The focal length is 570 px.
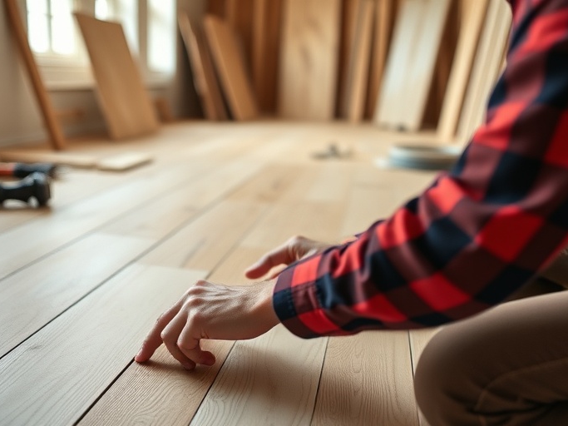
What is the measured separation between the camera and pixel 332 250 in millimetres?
663

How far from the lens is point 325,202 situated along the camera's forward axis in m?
2.16

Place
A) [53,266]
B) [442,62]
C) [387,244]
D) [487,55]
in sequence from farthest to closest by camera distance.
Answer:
[442,62]
[487,55]
[53,266]
[387,244]

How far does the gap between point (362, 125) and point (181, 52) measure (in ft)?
5.81

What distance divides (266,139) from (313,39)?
194 cm

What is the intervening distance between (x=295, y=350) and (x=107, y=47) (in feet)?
10.3

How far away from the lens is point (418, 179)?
270 cm

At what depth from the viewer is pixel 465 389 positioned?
0.70m

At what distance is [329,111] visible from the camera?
5560mm

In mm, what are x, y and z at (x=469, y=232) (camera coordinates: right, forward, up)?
(170, 517, -18)

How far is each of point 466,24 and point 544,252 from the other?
4.17 metres

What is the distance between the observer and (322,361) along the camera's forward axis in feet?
3.24

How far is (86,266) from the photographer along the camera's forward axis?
139 centimetres

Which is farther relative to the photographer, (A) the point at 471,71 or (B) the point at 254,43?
(B) the point at 254,43

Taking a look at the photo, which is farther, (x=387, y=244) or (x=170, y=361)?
(x=170, y=361)

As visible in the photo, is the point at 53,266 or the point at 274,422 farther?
the point at 53,266

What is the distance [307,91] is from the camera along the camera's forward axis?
18.4 ft

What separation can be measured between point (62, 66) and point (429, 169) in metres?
2.29

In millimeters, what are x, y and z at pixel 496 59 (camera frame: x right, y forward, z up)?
(1304, 3461, 940)

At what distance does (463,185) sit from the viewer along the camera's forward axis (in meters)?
0.53

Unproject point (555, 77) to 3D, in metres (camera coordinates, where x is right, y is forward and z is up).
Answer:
(0.23, 0.48, 0.12)

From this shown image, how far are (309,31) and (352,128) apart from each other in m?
1.23

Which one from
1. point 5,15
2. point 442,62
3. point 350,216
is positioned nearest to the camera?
point 350,216
